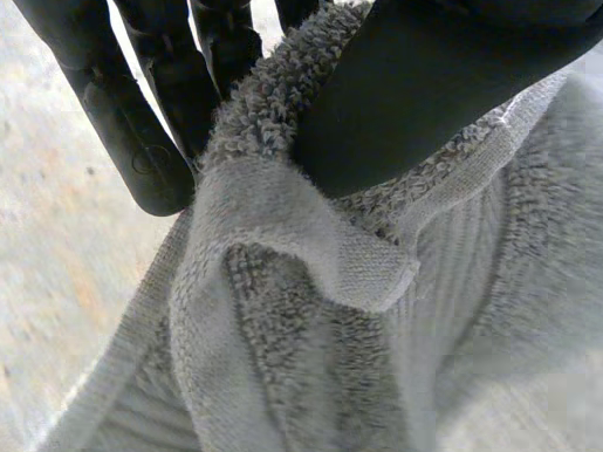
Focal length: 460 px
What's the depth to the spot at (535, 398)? Close to 532 mm.
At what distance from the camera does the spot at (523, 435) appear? 517 mm or so.
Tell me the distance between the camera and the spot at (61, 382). The camera is 496 mm from the spot at (61, 382).
